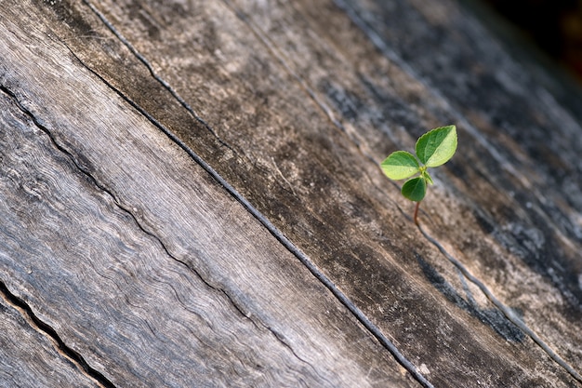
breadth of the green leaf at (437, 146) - 1.3 centimeters.
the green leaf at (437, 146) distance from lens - 28.1 centimeters.
